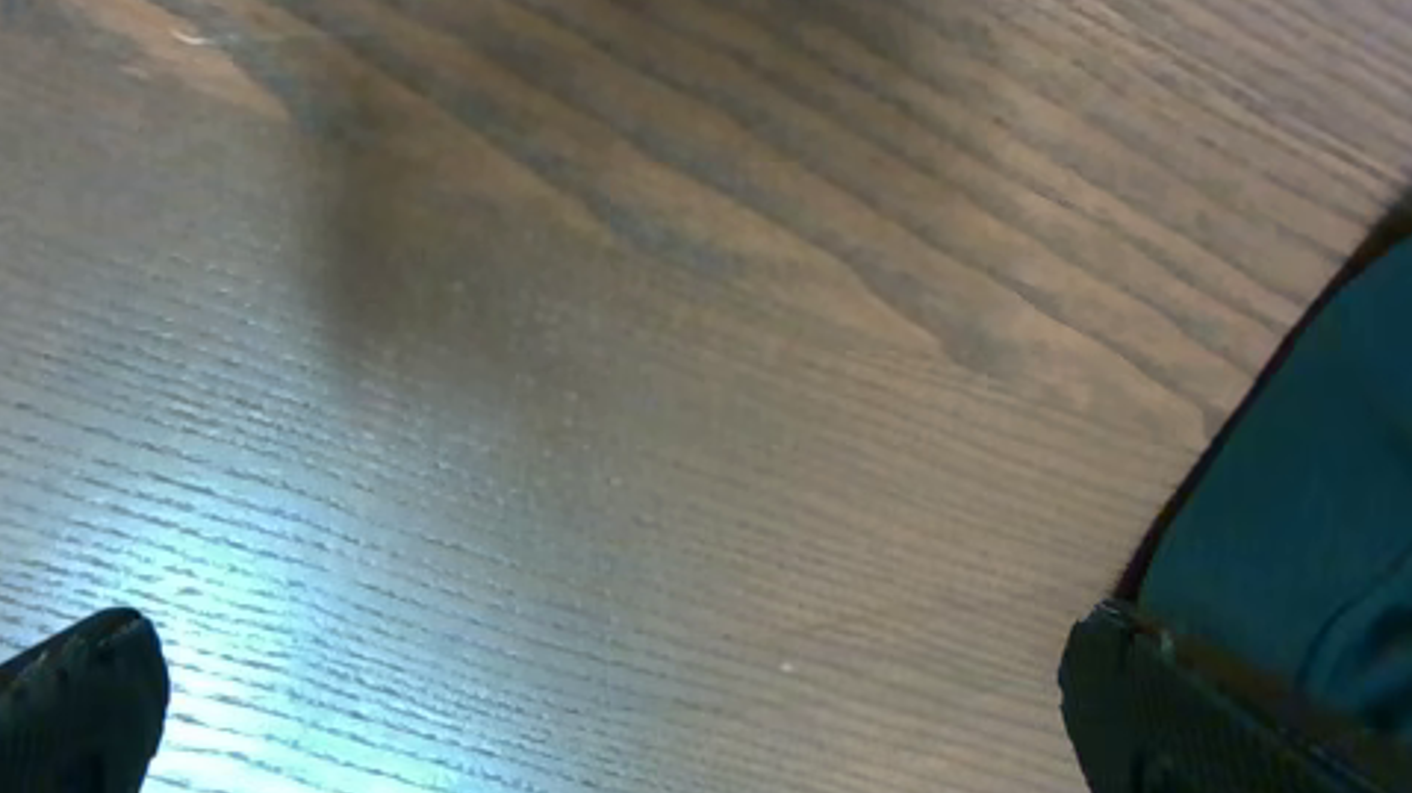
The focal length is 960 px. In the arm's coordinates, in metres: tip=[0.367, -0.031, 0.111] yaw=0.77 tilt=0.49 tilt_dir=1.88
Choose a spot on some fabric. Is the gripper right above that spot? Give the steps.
Fabric: at (1354, 555)
Where the gripper would land: (485, 460)
Error right in the picture: about 0.234 m
Error up in the picture: about -0.032 m
Picture right, in the arm's axes = (cos(yaw), sin(yaw)) = (cos(0.77), sin(0.77)) = (0.718, 0.696)
Picture up, in the arm's axes = (-sin(yaw), cos(yaw)) = (-0.696, 0.718)
Move = error right * picture right + error up * picture up = 0.234 * (0.718, 0.696) + (-0.032) * (-0.696, 0.718) = (0.190, 0.140) m
Target = tip + move = (0.367, -0.031) + (0.190, 0.140) = (0.557, 0.109) m
Distance to move = sqrt(0.190^2 + 0.140^2) = 0.236 m
Lined up (within 0.02 m)? 0.236 >= 0.02, so no
